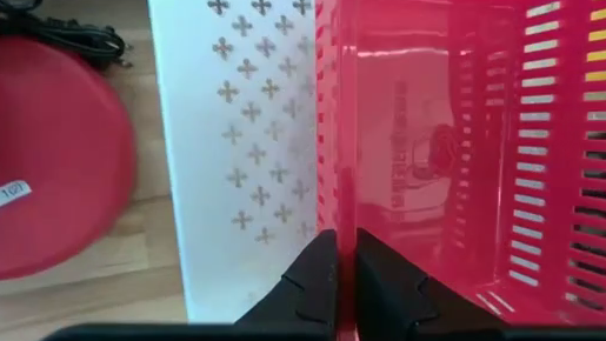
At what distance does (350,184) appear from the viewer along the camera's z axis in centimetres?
9.4

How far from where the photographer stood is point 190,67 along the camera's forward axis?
0.457ft

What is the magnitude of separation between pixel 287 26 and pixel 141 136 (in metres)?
0.15

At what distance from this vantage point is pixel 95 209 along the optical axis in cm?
22.9

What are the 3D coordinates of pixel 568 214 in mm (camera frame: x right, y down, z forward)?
(117, 19, 163)

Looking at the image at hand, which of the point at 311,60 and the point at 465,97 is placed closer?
the point at 311,60

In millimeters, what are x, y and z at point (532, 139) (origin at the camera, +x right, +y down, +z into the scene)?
(109, -15, 179)

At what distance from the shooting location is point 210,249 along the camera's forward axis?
0.465ft

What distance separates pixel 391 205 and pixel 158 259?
0.17m

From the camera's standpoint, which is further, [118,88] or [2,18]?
[118,88]

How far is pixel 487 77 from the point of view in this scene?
0.599 feet

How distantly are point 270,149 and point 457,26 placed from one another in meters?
0.11

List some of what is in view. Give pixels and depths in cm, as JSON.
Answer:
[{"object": "white rack", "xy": [238, 138], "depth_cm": 14.4}]

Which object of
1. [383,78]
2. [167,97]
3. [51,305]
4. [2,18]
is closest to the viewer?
[167,97]

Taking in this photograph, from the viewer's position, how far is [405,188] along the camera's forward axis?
179 mm

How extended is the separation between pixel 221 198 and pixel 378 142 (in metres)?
0.07

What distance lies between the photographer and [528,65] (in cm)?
18.0

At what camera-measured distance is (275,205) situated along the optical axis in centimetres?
14.8
